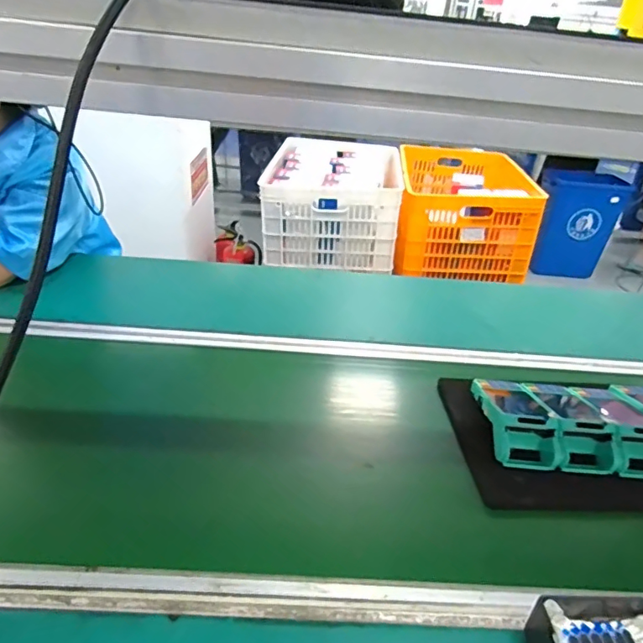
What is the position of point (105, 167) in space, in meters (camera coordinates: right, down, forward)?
(-0.620, -0.442, 1.425)

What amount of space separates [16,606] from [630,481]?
0.705m

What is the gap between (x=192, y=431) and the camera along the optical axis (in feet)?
2.290

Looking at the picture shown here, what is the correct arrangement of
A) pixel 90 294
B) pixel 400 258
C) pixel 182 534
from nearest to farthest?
pixel 182 534, pixel 90 294, pixel 400 258

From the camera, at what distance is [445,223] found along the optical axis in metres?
1.667

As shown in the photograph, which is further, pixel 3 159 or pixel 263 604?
pixel 3 159

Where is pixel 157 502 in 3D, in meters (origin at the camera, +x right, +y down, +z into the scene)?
(-0.224, 0.247, 0.679)

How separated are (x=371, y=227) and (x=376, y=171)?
381 mm

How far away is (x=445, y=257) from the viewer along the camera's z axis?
1737 mm

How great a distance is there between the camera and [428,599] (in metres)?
0.490

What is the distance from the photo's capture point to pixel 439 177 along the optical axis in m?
2.133

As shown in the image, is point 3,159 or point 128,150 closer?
point 3,159

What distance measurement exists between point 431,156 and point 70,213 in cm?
153.2

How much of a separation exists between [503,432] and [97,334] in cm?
65.2

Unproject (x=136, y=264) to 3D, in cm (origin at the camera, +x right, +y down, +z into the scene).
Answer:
(-44.0, -13.5, 118.1)

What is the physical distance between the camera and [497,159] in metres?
2.016

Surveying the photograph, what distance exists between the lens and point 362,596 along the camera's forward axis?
489 millimetres

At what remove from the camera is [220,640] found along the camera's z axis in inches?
17.56

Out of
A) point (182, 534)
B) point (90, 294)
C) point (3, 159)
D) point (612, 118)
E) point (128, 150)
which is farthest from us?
point (128, 150)

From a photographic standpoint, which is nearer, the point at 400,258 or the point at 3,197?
the point at 3,197

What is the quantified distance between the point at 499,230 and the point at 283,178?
0.754 m

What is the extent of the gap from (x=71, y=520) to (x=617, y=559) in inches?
26.44

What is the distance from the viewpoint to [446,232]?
168.5 centimetres
